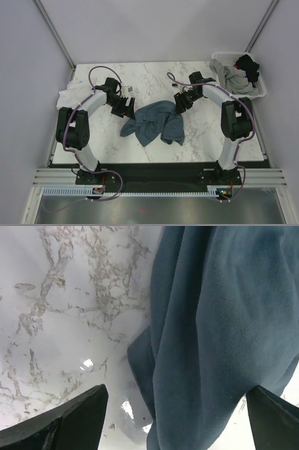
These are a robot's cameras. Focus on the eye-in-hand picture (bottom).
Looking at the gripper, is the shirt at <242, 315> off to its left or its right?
right

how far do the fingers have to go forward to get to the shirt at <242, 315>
16 millimeters

